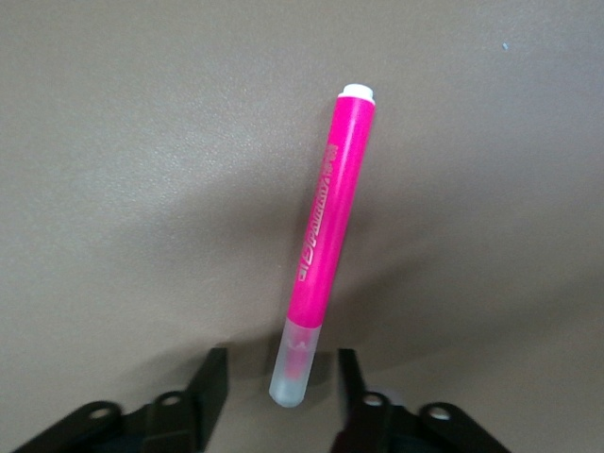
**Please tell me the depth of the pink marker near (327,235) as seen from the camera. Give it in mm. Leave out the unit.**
128

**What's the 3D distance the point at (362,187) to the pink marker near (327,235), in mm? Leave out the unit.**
26

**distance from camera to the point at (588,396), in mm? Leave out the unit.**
161

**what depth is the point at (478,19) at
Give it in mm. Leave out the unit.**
133

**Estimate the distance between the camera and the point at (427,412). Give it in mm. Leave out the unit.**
108

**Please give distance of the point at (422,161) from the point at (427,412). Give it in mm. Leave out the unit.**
87

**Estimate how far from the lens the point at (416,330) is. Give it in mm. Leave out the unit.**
151

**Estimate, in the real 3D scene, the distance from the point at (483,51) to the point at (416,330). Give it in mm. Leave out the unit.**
111

